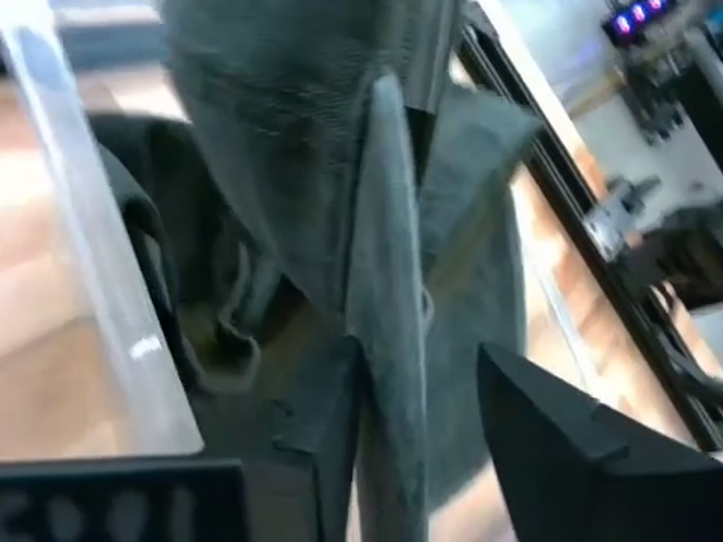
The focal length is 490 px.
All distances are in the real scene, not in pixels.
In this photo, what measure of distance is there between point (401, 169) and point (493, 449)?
0.06 m

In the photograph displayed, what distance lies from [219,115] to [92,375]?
181mm

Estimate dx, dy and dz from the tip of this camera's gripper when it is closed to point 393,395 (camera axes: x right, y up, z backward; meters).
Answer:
(-0.008, -0.004, 0.013)

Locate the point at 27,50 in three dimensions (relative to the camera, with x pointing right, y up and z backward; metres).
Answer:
(-0.094, 0.062, -0.141)

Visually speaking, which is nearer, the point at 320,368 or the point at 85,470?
the point at 85,470

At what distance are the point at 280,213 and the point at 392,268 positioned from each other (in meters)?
0.04

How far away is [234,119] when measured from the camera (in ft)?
0.39

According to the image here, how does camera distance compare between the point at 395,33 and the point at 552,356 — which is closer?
the point at 395,33

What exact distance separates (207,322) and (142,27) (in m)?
0.21

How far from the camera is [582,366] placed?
0.48 metres

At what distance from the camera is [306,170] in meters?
0.12

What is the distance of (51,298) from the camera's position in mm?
247

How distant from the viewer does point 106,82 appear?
303mm

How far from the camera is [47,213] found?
0.852 ft

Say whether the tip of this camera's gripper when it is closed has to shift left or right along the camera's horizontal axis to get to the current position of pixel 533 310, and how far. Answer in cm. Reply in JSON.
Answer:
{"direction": "right", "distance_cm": 15.5}

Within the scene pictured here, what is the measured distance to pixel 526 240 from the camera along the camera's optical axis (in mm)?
511

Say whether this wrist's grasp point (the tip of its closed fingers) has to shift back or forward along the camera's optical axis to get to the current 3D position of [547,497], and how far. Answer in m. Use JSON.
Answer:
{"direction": "back", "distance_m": 0.037}

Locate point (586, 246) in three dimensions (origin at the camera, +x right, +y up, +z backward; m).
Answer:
(0.265, 0.029, -0.561)

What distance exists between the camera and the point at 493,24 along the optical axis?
603 millimetres

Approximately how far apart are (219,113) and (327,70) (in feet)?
0.11

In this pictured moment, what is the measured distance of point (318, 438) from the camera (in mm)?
64

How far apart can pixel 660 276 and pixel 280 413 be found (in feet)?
1.89

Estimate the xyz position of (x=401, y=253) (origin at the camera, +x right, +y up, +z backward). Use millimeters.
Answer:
(8, 3, -93)

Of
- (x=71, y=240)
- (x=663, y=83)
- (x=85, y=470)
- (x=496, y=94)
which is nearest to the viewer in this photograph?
(x=85, y=470)

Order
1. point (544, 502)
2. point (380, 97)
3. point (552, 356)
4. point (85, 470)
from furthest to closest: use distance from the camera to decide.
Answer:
point (552, 356)
point (380, 97)
point (544, 502)
point (85, 470)

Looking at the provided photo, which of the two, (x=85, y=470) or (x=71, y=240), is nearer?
(x=85, y=470)

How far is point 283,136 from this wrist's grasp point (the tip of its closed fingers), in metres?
0.06
